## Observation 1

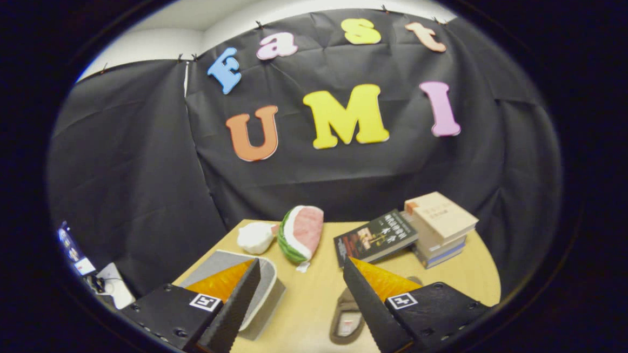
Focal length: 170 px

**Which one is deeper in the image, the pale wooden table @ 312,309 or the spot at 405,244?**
The spot at 405,244

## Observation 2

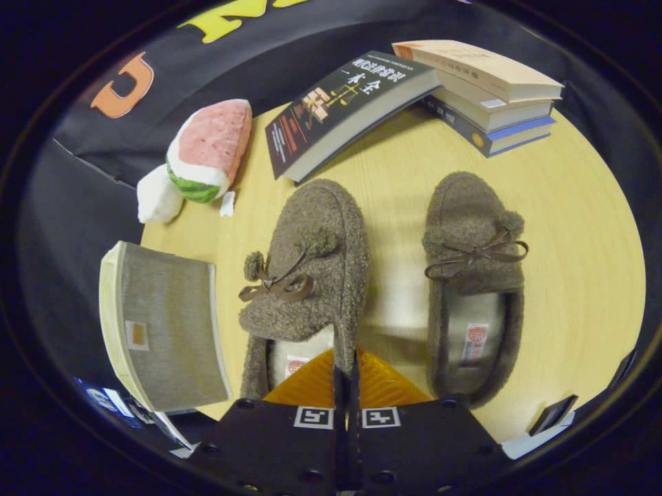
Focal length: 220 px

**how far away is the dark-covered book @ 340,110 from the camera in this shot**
About 9.0in

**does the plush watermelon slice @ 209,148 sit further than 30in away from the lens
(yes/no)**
No

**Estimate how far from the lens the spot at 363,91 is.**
About 8.3in

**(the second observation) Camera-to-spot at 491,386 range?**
About 3.9in

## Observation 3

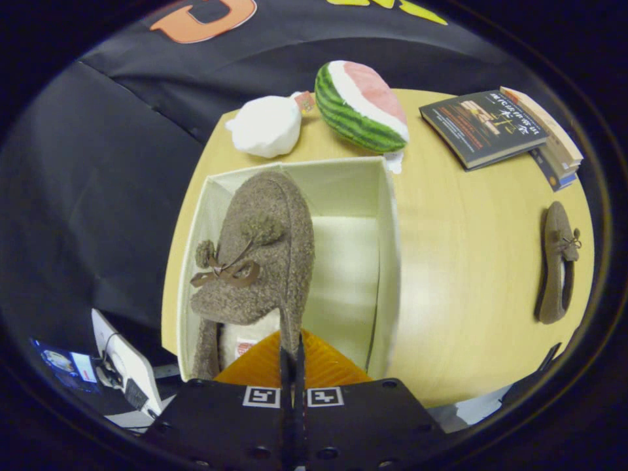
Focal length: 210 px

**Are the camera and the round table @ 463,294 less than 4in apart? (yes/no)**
No

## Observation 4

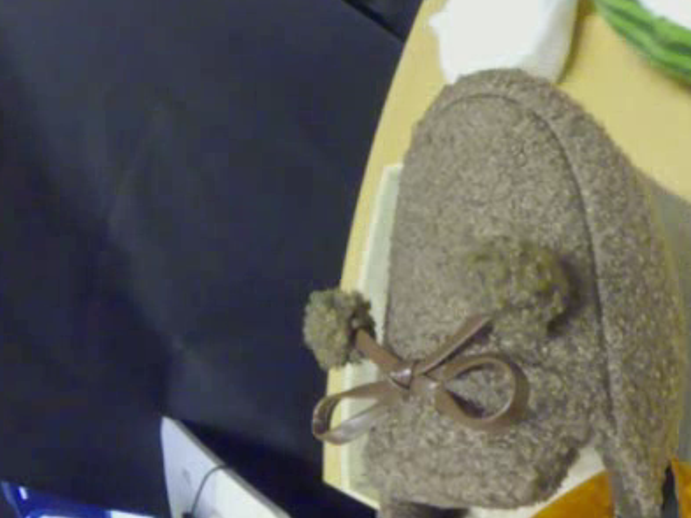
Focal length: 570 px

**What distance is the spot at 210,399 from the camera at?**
About 46.5in

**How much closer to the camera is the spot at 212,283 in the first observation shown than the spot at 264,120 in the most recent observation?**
38.9in

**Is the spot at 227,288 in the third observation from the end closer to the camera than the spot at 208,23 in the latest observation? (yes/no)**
Yes

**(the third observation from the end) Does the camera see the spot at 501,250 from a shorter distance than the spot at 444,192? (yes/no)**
Yes

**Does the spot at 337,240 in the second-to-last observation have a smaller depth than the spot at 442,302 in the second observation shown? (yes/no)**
No

